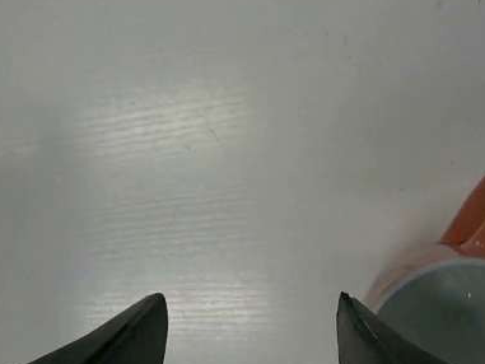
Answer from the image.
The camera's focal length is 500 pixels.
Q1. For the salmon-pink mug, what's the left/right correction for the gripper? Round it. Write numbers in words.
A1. Eleven centimetres to the right

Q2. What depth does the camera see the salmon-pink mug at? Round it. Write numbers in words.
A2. Twenty-eight centimetres

